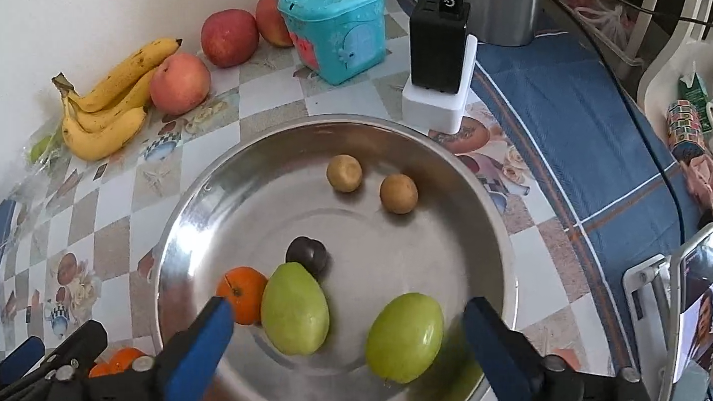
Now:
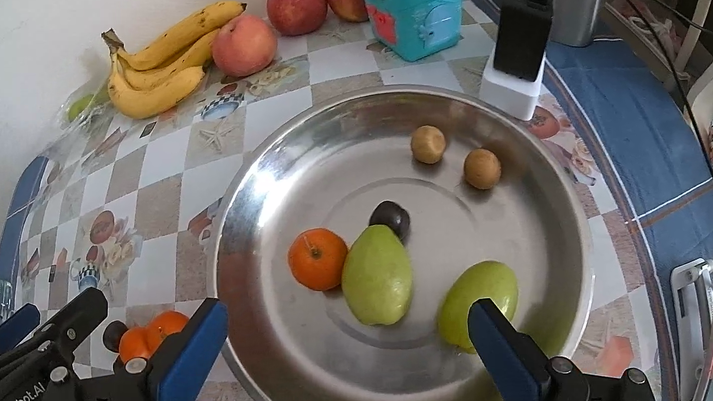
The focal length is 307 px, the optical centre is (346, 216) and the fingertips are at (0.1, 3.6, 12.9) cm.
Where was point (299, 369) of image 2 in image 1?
[238, 397]
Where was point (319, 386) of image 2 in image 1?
out of view
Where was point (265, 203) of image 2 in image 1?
[197, 244]
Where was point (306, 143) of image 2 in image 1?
[231, 182]
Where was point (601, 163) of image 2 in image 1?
[537, 170]
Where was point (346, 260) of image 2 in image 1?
[262, 297]
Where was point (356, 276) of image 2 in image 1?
[270, 313]
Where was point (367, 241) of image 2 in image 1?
[277, 279]
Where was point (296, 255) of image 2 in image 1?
[222, 294]
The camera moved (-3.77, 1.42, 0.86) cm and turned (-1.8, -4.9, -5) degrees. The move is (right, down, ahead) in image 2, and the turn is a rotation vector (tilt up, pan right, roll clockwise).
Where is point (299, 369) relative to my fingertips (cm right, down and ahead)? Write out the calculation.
In image 1: (238, 397)
Lens distortion: too large to triangulate
Depth ≈ 16.8 cm
Right of the camera ≈ -2.8 cm
Down from the camera ≈ 9.3 cm
Offset = (right, down, depth) − fingertips = (-2.8, 9.3, 16.8) − (0.1, 3.6, 12.9) = (-2.9, 5.7, 3.9) cm
Would the fingertips close on that exact spot? no
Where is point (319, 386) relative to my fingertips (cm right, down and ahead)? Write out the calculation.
In image 1: out of view, so can't triangulate
Depth ≈ 16.1 cm
Right of the camera ≈ -1.6 cm
Down from the camera ≈ 10.1 cm
Offset = (right, down, depth) − fingertips = (-1.6, 10.1, 16.1) − (0.1, 3.6, 12.9) = (-1.7, 6.5, 3.2) cm
Would the fingertips close on that exact spot? no
